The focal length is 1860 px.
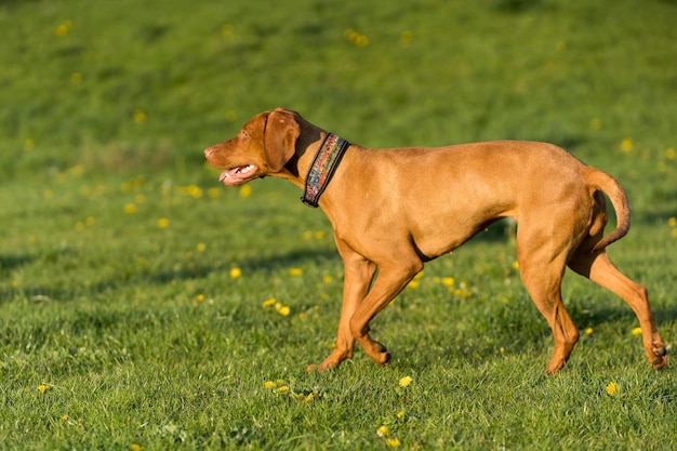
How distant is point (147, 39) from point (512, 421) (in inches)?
1322

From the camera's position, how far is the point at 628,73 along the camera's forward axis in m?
37.6

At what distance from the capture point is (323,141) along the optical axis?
1129cm

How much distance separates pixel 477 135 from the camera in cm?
3247

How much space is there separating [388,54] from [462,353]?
28624 mm

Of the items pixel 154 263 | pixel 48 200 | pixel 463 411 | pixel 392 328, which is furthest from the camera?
pixel 48 200

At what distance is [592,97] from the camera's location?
35469mm

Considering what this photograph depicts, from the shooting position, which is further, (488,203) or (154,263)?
(154,263)

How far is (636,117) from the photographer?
109 ft

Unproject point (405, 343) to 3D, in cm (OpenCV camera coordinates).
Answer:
(44, 79, 1242)

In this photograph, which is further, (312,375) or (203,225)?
(203,225)

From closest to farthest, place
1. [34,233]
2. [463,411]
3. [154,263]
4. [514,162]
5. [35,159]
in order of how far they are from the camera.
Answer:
1. [463,411]
2. [514,162]
3. [154,263]
4. [34,233]
5. [35,159]

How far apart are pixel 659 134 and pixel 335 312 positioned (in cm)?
1864

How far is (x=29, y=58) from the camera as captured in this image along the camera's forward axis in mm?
39625

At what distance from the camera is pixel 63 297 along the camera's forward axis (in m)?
15.0

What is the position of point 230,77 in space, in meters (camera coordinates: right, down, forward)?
(-2.21, -3.05, 38.28)

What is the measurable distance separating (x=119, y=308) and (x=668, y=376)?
4875mm

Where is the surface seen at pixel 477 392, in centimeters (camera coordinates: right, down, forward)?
(72, 87, 971)

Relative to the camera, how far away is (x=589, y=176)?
419 inches

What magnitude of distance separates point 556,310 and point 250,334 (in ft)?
7.76

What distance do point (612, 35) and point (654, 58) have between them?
2.09 m

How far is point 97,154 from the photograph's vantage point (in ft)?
98.8

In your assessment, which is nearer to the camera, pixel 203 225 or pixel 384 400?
pixel 384 400
